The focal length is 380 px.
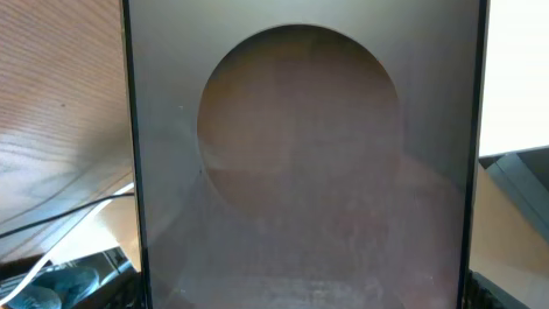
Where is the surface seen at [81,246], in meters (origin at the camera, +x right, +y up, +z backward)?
(-0.340, -0.163, -0.691)

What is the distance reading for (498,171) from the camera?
0.869 metres

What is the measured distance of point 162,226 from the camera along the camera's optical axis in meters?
0.092

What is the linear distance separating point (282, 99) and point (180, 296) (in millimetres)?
55

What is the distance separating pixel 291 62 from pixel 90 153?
1.257 ft

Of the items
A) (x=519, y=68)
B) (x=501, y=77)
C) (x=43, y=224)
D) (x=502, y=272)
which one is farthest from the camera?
(x=502, y=272)

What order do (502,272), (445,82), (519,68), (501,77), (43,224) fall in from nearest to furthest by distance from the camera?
(445,82)
(43,224)
(519,68)
(501,77)
(502,272)

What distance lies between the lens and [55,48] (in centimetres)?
25.1

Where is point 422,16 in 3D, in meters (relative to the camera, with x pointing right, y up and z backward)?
(0.031, 0.029, -0.076)

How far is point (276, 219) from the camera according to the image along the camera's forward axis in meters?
0.089

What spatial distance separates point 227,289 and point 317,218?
0.029 metres

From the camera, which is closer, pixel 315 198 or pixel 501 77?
pixel 315 198

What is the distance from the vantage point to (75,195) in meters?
0.485

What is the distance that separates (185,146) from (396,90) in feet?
0.159

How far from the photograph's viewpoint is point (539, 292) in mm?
806

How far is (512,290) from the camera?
0.814 m

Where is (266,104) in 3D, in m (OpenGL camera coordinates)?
(-0.002, 0.011, -0.084)

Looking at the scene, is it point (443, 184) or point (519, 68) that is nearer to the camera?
point (443, 184)

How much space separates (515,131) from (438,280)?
0.695 m

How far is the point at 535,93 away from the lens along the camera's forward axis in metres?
0.535

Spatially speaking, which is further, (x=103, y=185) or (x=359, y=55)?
(x=103, y=185)

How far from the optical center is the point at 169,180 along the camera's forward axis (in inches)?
3.52

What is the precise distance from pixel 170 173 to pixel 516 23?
549mm
